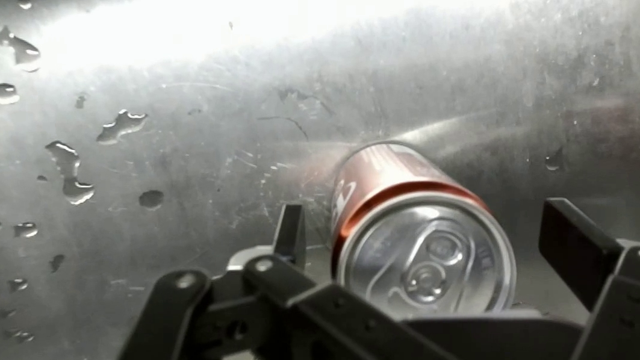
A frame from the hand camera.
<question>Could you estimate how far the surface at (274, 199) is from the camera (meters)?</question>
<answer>0.221 meters</answer>
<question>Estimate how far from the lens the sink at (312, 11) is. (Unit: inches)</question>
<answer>8.1 inches</answer>
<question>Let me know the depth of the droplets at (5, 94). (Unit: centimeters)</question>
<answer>21.1 centimeters</answer>
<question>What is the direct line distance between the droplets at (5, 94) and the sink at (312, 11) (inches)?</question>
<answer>5.8 inches</answer>
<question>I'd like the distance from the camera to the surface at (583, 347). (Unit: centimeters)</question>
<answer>7.6 centimeters</answer>
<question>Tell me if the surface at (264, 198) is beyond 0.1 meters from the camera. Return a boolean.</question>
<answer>True</answer>
